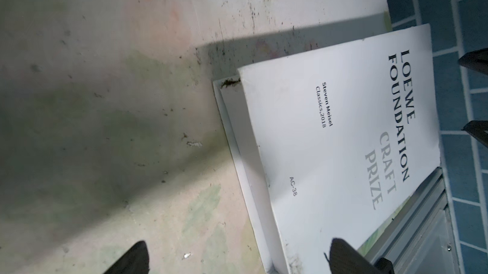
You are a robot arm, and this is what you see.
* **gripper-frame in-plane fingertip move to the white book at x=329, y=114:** Right: 7.7 centimetres and up: 2.5 centimetres.
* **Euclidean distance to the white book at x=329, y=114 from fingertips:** 12.3 centimetres.
